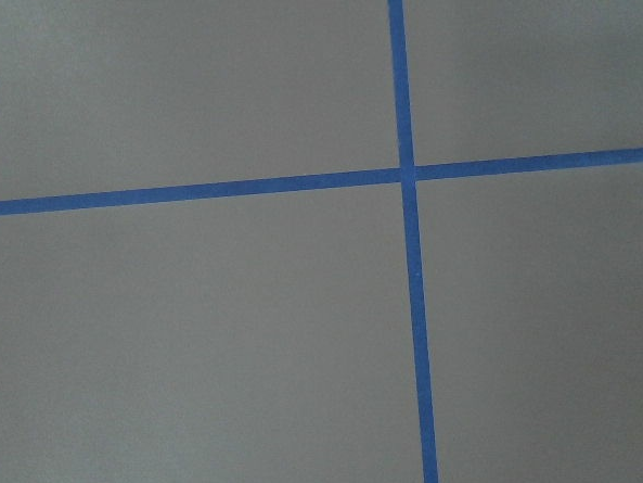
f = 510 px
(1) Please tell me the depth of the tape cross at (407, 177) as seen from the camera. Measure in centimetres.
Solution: The camera is 35.6 cm from the tape cross at (407, 177).
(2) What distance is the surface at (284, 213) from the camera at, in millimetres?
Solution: 358 mm or so.
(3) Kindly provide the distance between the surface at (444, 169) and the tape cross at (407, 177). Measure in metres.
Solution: It's about 0.026 m.
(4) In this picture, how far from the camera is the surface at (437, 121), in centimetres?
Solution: It's 35.5 cm away.
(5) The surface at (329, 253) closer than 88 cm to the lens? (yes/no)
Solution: yes
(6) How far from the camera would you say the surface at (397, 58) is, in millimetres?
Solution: It's about 354 mm away.
